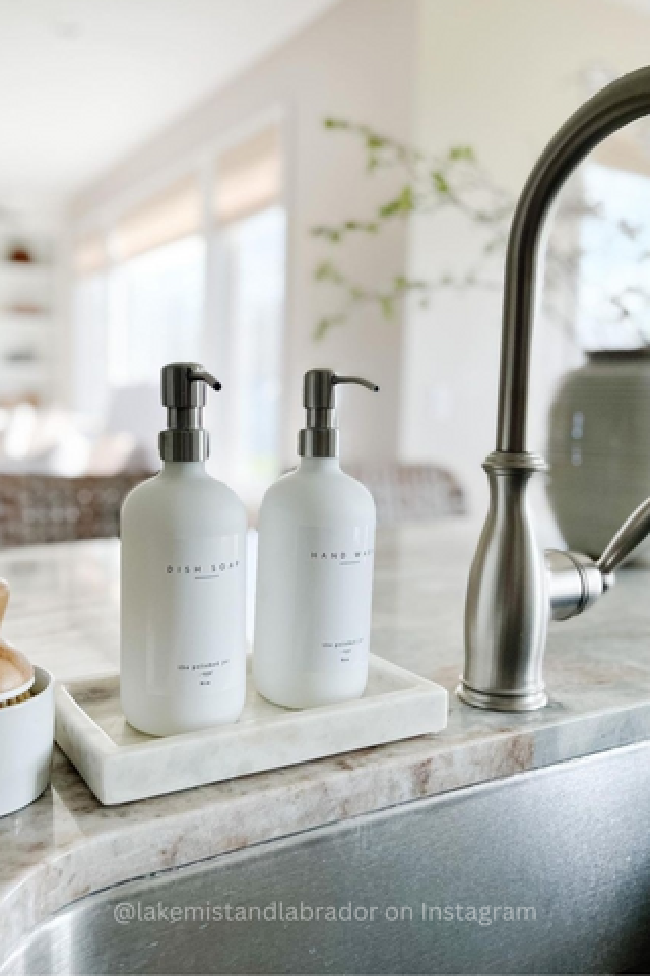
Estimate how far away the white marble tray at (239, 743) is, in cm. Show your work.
Edge pixels: (56, 743), (448, 711)
Actual size ≈ 21.2 cm
Apparent size = √((448 - 56)² + (743 - 711)²) = 393 px
Focal length ≈ 850 px
Depth = focal length × actual size / apparent size = 850 × 21.2 / 393 = 45.9 cm
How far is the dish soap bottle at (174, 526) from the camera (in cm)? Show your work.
Edge pixels: (183, 363), (181, 733)
Actual size ≈ 18.8 cm
Apparent size = √((183 - 181)² + (733 - 363)²) = 370 px
Depth = focal length × actual size / apparent size = 850 × 18.8 / 370 = 43.2 cm
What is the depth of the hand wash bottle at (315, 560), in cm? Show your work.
Edge pixels: (324, 369), (309, 707)
Actual size ≈ 19.2 cm
Apparent size = √((324 - 309)² + (707 - 369)²) = 338 px
Depth = focal length × actual size / apparent size = 850 × 19.2 / 338 = 48.3 cm
